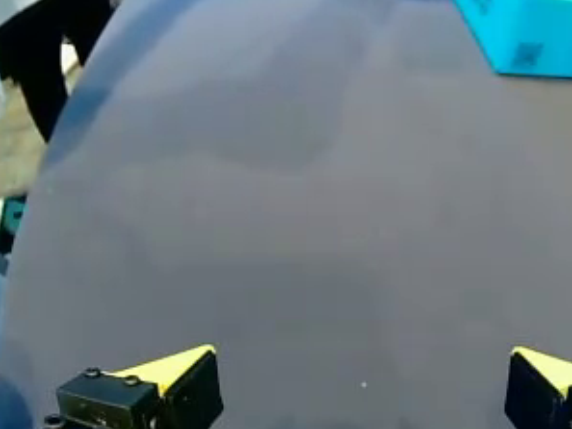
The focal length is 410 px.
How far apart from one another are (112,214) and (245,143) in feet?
0.568

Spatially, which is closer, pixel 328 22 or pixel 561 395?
pixel 561 395

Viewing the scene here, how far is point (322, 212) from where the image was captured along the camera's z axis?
15.82 inches

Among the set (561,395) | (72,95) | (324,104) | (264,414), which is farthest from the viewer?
(72,95)

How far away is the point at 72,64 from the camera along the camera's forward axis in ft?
6.243

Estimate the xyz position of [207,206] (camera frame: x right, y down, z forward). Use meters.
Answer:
(-0.083, -0.008, 0.420)

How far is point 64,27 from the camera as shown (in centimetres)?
94.7

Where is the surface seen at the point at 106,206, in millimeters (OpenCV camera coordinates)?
(-208, -8, 436)

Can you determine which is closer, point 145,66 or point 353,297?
point 353,297

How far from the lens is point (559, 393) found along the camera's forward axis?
71 mm

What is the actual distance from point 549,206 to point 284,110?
1.084 ft

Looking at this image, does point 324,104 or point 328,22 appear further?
point 328,22

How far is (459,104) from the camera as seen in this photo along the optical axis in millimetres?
463

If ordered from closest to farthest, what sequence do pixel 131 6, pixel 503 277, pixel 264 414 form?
1. pixel 264 414
2. pixel 503 277
3. pixel 131 6

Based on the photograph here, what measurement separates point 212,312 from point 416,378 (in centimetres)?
18.7

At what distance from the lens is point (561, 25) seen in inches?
15.91

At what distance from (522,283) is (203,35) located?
0.570 meters

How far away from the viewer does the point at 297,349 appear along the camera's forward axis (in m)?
0.333

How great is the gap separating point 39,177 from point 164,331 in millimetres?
297

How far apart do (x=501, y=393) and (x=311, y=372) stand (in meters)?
0.165

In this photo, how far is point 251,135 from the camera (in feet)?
1.532

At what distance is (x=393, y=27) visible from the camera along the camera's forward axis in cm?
56.3

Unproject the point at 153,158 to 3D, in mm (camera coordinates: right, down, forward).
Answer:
(-161, -65, 466)
